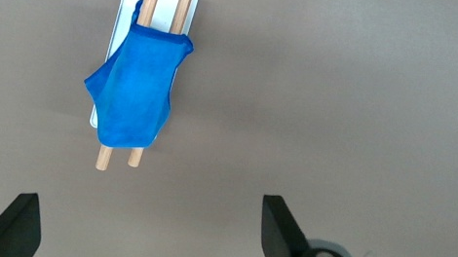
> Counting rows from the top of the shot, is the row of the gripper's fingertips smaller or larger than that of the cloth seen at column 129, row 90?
larger
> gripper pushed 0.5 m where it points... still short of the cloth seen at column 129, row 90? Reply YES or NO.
NO
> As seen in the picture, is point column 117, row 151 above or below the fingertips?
above
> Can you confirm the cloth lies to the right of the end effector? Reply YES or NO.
NO
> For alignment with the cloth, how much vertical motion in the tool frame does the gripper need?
up by 0.020 m
